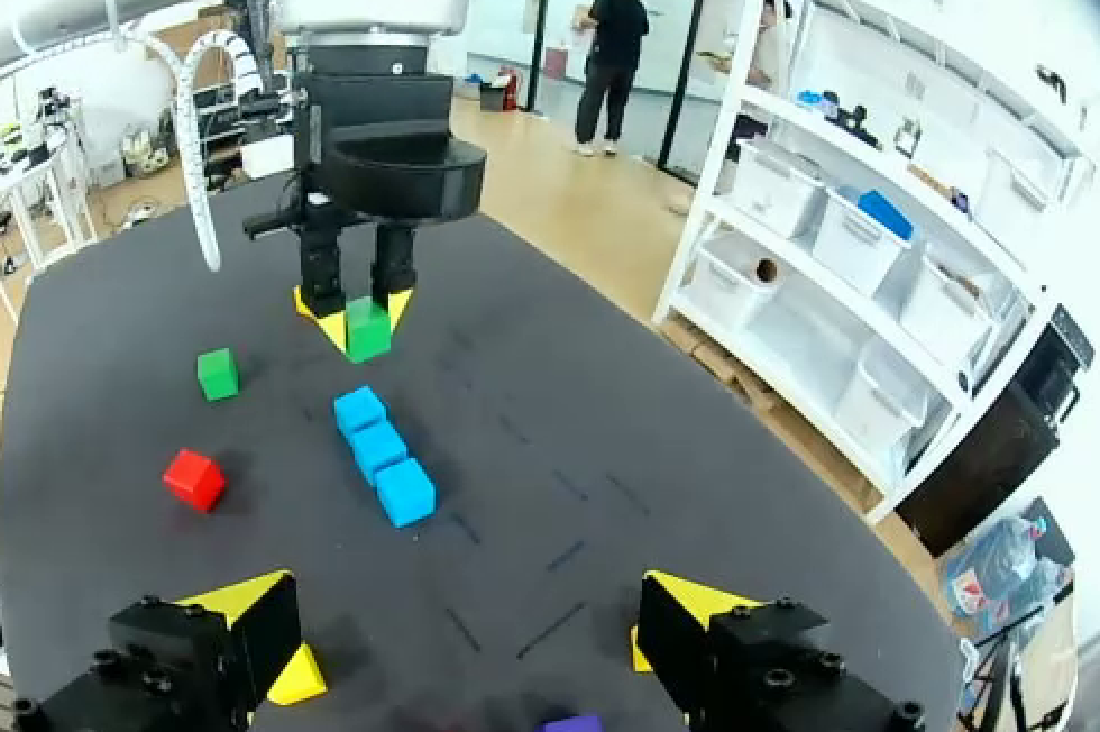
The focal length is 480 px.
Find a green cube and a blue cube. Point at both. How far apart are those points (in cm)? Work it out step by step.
Green cube: at (369, 326), depth ≈ 30.5 cm
Blue cube: at (405, 486), depth ≈ 30.2 cm
Difference across the image ≈ 10.8 cm
Depth difference = 30.5 - 30.2 = 0.3 cm
Distance = √(difference across the image² + depth difference²) = √(10.8² + 0.3²) = 10.8 cm
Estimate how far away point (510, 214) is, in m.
2.20
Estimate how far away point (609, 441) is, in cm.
38.2
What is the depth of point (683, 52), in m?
2.26
